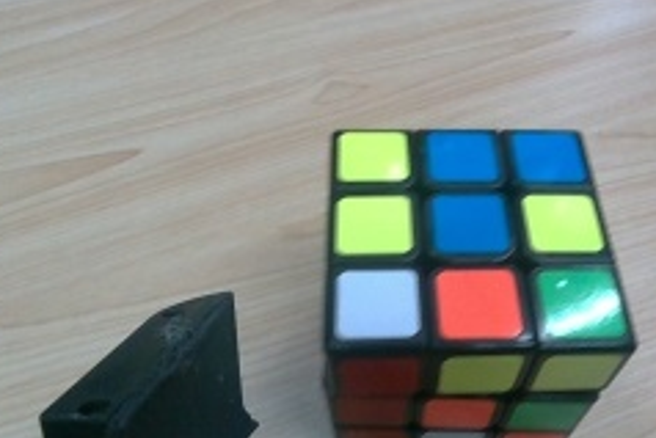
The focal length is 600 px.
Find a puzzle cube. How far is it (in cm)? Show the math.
Position in the image: (480, 342)
Edge pixels: (326, 292), (621, 292)
Size in pixels = 621 - 326 = 295 px
Real size ≈ 5.5 cm
Distance from the camera = focal length * real size / size in pixels = 600 * 5.5 / 295 = 11.2 cm
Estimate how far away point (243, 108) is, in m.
0.216
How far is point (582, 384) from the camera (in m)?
0.117
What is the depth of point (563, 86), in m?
0.228
